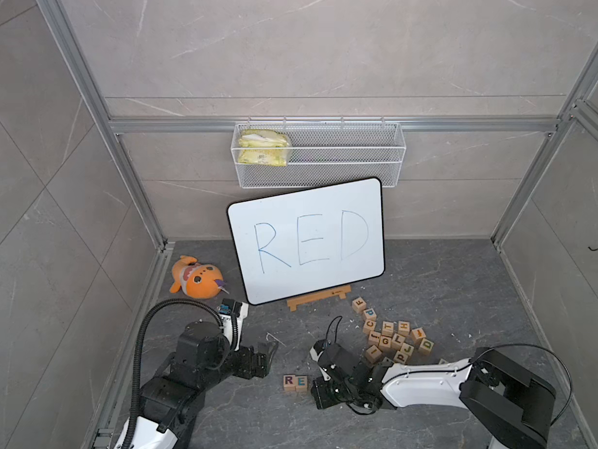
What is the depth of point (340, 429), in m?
0.838
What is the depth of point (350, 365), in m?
0.707
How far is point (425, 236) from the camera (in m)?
1.270
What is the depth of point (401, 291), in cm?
110.0
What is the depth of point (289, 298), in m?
1.009
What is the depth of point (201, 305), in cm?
62.5
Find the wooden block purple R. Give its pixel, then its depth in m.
(291, 382), 0.884 m
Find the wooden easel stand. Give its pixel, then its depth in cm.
(342, 292), 104.0 cm
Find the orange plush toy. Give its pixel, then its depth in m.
(200, 281), 1.013 m
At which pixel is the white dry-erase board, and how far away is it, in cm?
(294, 243), 95.3 cm
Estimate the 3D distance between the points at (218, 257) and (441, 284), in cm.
73.2
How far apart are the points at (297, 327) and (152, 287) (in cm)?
49.9
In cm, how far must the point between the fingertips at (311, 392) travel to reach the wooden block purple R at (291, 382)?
5.8
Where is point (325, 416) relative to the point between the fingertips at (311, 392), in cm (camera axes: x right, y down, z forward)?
3.3, 4.7, -3.0
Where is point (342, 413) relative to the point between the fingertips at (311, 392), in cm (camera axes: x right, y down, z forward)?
7.6, 4.2, -2.5
